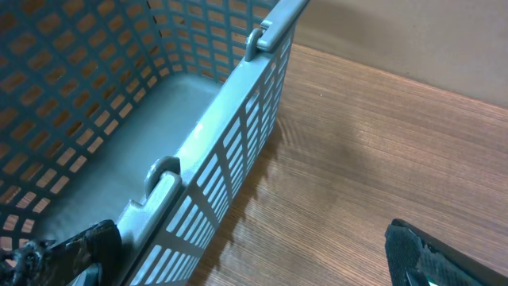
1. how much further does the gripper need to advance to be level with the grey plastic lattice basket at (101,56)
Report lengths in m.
approx. 0.299 m
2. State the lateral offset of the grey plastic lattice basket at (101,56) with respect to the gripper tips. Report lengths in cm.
21.2 cm to the left
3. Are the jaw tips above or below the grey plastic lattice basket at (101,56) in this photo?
below
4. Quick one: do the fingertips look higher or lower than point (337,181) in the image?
lower
